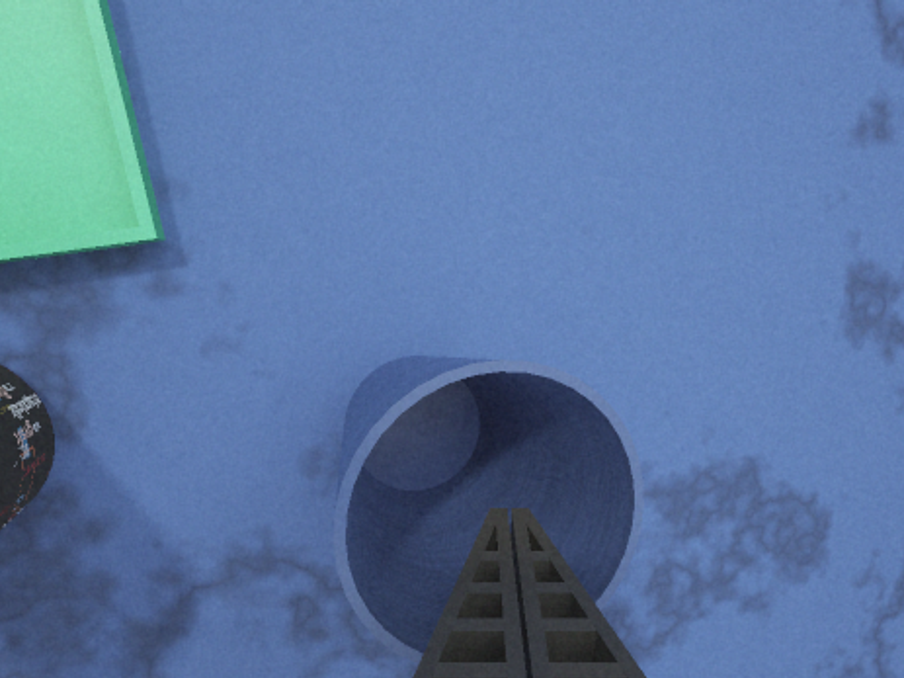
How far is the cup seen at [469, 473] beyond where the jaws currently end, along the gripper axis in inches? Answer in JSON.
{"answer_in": 3.7}
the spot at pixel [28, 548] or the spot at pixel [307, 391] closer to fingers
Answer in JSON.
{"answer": "spot at pixel [307, 391]"}
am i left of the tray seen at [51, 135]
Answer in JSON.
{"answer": false}
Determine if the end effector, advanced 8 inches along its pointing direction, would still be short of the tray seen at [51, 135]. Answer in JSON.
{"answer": false}
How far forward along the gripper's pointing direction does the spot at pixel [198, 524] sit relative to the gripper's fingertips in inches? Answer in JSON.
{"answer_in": 2.8}
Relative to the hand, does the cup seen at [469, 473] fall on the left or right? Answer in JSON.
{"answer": "left"}
